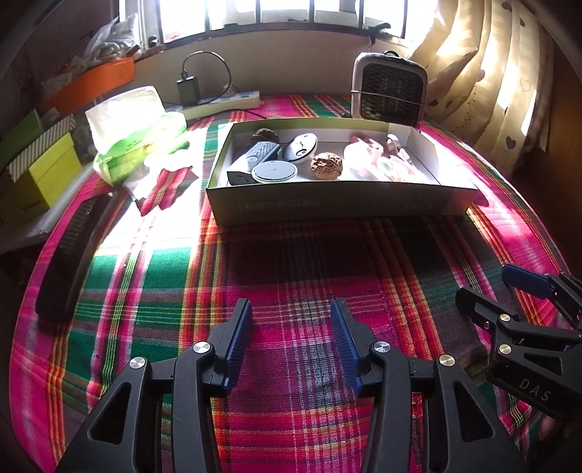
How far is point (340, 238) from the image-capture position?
0.163 meters

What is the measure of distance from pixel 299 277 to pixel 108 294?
5.92 inches

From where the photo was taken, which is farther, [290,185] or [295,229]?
[295,229]

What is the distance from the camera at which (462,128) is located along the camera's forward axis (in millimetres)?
513

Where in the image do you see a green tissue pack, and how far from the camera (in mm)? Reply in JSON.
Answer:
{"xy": [138, 135], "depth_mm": 236}

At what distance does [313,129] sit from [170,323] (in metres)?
0.254

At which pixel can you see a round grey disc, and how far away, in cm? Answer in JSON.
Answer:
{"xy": [275, 172], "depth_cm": 17.2}

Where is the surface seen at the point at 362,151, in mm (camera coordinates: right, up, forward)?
(73, 97, 205)

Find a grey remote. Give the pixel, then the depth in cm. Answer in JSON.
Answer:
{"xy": [263, 153], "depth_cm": 20.0}

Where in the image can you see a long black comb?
(75, 255)

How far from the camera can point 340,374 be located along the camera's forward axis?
103 millimetres

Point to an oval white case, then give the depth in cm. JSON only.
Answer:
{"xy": [300, 146], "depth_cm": 22.0}

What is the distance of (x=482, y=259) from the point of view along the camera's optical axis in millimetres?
148

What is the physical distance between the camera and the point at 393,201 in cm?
16.1

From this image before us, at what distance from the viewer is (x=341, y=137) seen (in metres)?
0.258

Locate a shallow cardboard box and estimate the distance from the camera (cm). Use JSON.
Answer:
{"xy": [338, 206], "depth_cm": 16.3}

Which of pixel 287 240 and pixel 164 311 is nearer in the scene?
pixel 164 311

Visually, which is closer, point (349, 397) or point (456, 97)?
point (349, 397)

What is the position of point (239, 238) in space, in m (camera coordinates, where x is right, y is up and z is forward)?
(-0.038, 0.006, 0.163)

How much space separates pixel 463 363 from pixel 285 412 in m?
0.112

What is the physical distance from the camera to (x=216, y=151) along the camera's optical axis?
0.259 meters

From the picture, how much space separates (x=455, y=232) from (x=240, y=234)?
19.2 centimetres

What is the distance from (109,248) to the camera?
0.525ft
